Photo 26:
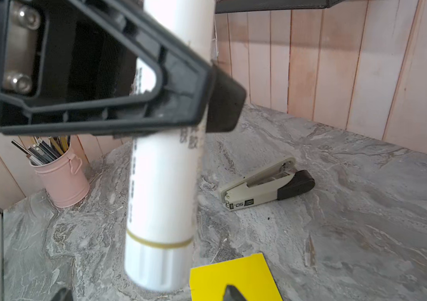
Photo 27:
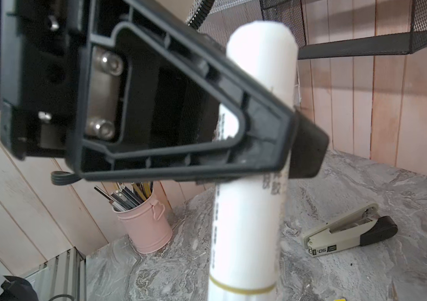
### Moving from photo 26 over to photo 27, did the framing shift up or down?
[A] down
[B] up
[B]

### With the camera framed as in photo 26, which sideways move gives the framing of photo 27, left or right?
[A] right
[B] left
[B]

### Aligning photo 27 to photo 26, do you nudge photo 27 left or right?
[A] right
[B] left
[B]

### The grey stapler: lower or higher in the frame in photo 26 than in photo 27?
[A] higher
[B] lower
[A]

